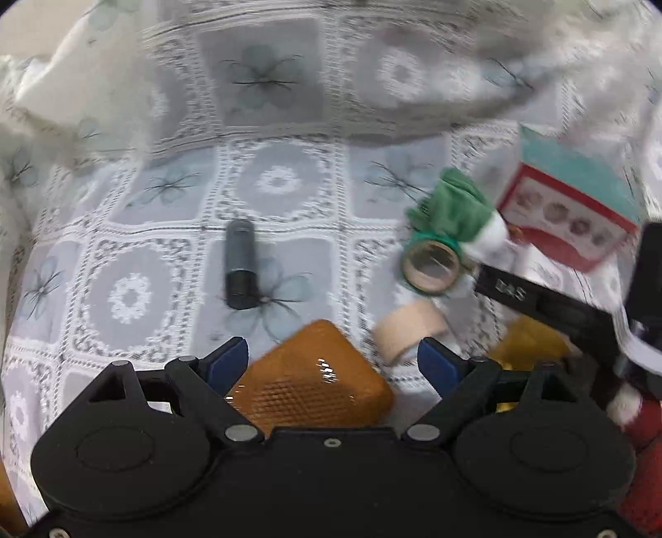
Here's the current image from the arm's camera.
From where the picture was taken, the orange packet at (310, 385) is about one hundred eighty-one millimetres away.
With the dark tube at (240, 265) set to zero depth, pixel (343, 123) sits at fifty-nine millimetres.
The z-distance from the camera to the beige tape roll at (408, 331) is one hundred eighty-one millimetres.
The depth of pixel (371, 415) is one hundred seventy-four millimetres.
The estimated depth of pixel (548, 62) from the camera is two hundred two millimetres.
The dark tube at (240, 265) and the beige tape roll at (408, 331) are one hundred twenty-eight millimetres apart.
